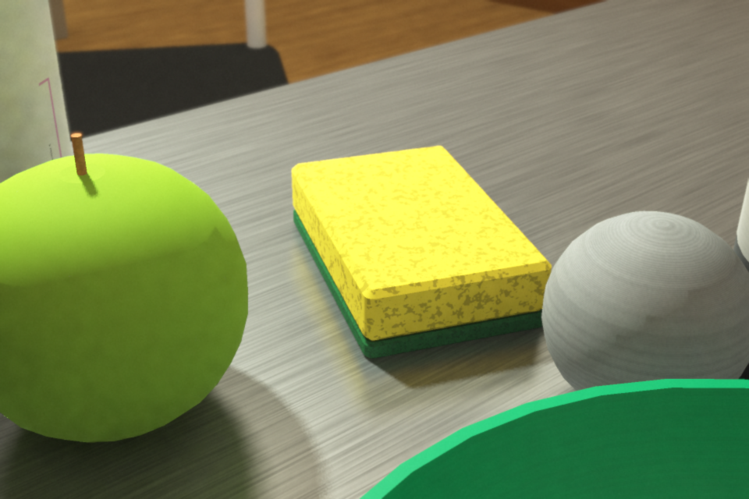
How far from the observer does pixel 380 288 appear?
28.9cm

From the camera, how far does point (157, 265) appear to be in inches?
9.14

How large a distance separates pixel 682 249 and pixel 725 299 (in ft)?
0.053

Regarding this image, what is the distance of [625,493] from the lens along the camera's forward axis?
8.14 inches

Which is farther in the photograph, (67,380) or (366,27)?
(366,27)

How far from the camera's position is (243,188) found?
398 millimetres

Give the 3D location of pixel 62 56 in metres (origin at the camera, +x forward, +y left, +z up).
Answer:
(1.407, 0.443, 0.274)

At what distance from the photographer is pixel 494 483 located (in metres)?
0.197

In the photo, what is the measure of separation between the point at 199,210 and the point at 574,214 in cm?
17.8

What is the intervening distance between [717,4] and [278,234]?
1.288 ft

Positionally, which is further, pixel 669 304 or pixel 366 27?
pixel 366 27

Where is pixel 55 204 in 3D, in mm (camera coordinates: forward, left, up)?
(234, 75, 11)

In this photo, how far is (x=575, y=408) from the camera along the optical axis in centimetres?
20.3

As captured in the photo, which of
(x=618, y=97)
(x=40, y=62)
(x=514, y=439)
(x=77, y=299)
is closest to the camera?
(x=514, y=439)

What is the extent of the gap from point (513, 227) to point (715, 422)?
0.125 m

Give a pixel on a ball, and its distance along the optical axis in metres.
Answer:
(647, 303), 0.244 metres

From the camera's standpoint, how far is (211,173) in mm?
409

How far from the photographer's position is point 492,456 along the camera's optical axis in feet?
0.644
